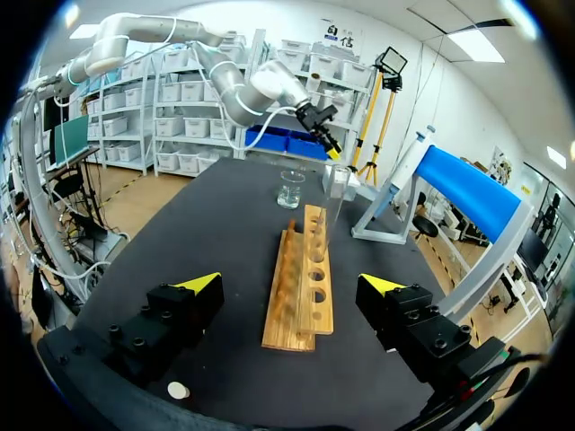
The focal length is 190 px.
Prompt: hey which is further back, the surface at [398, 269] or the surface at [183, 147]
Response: The surface at [183, 147].

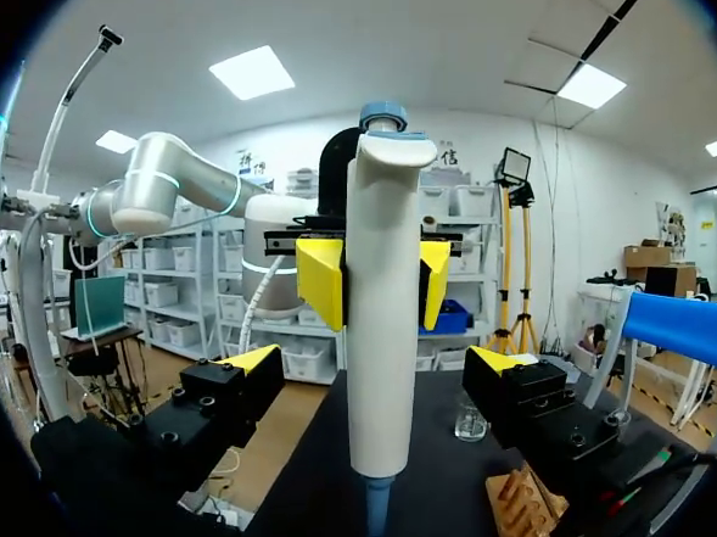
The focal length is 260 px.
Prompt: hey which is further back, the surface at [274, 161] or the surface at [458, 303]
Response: The surface at [274, 161].

